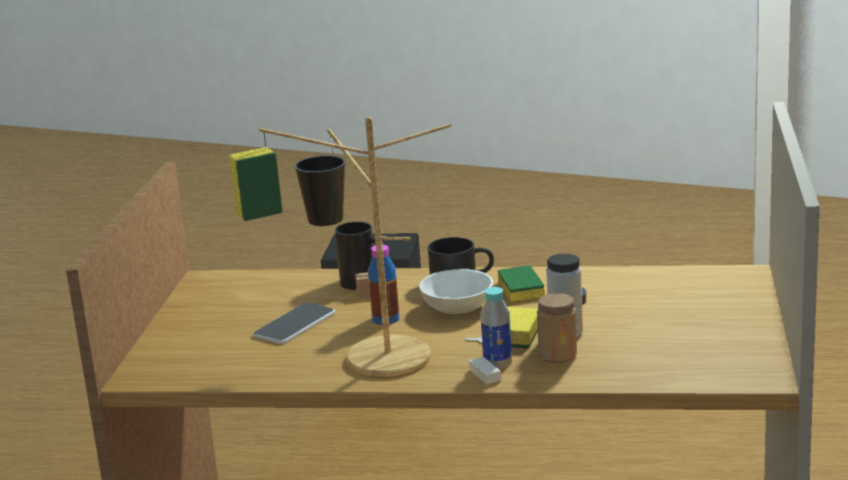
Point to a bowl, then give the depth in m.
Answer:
(455, 290), 2.732 m

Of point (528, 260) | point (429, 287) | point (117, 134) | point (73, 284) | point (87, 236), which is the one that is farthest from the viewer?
point (117, 134)

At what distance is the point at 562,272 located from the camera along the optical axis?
2486 millimetres

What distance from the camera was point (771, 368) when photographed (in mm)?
2383

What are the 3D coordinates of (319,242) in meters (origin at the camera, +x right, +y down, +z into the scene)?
(-0.400, 0.010, 5.529)

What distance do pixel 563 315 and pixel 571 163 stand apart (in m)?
3.684

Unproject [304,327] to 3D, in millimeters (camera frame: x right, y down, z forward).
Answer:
(-218, 159, 2635)

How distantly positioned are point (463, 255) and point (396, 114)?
3.646 m

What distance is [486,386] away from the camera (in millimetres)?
2390

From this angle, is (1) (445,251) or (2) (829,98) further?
(2) (829,98)

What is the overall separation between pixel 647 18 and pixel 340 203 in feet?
11.281

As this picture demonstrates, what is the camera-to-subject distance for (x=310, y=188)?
247.3cm

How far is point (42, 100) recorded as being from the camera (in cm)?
718.2

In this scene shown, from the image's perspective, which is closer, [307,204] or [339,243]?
[307,204]

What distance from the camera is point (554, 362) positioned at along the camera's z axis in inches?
96.46

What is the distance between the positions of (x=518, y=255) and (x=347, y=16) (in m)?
1.575

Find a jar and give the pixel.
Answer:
[556,328]

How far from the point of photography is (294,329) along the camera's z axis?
2.630 m

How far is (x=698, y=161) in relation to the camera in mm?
5808
